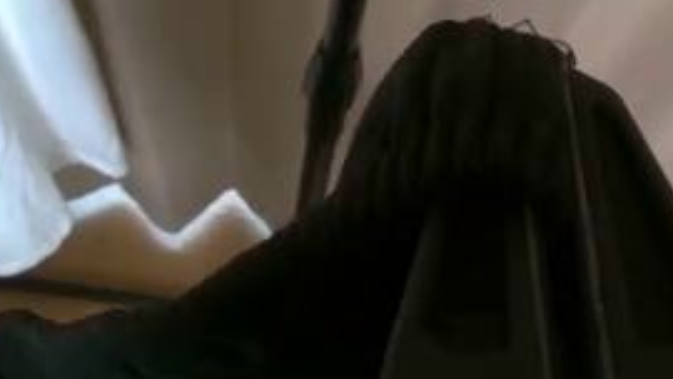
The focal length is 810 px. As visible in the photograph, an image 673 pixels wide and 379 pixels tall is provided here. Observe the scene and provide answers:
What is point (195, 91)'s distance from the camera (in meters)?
0.98

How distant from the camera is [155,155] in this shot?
1037 mm

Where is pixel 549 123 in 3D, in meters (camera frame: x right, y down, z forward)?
(0.026, -0.008, 0.096)

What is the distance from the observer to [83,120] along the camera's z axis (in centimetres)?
84.5

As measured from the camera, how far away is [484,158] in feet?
0.31

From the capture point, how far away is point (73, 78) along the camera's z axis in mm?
779

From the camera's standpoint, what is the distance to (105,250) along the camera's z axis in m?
1.27

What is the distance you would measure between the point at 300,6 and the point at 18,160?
0.28m

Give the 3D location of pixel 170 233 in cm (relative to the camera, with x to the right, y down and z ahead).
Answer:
(-24.0, 6.3, 128.8)

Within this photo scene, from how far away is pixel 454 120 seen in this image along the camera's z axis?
10.0cm

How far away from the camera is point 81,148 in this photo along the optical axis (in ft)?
2.96

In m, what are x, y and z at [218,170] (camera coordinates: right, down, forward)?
(-0.161, -0.029, 1.201)

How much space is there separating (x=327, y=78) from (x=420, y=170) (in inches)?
15.28

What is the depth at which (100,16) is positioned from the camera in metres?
0.76
